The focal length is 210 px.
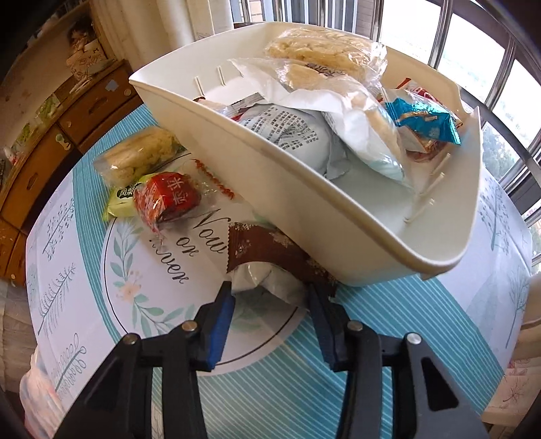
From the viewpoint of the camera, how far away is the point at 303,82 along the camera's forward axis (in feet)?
0.34

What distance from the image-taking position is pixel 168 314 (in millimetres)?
131

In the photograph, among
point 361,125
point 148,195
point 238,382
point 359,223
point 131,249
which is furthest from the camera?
point 131,249

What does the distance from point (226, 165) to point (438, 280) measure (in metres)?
0.18

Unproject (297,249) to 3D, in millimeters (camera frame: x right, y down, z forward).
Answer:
(17, 11, 135)

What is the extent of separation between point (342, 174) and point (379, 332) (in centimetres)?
12.8

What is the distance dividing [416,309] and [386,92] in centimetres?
17.8

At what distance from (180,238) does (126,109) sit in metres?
0.84

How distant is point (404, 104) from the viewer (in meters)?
0.11

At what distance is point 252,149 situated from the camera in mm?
77

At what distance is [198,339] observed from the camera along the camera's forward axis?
0.07 metres

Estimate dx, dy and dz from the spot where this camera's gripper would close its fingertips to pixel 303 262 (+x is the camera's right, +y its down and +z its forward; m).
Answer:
(0.020, -0.018, 0.002)

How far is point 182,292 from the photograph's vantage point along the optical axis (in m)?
0.14

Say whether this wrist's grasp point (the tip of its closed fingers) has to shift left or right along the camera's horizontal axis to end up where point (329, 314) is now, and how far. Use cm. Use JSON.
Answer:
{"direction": "right", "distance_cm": 2.5}

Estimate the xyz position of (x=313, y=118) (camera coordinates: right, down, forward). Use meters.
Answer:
(0.027, -0.073, 0.116)

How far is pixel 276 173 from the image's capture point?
0.252ft

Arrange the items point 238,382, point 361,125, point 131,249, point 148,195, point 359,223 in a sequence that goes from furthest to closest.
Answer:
1. point 131,249
2. point 148,195
3. point 238,382
4. point 361,125
5. point 359,223

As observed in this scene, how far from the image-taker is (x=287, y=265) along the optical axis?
0.12m

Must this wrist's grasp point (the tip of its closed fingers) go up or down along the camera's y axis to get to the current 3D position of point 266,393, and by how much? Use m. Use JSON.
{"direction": "down", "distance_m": 0.069}

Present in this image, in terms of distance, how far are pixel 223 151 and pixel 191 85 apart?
21.0cm

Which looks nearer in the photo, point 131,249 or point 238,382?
point 238,382

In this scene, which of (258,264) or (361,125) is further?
(258,264)

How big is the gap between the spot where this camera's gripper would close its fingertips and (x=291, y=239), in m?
0.04

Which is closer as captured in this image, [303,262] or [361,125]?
[361,125]

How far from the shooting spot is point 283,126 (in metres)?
0.12

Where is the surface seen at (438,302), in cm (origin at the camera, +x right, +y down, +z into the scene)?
(13.2, 5.5, 11.7)
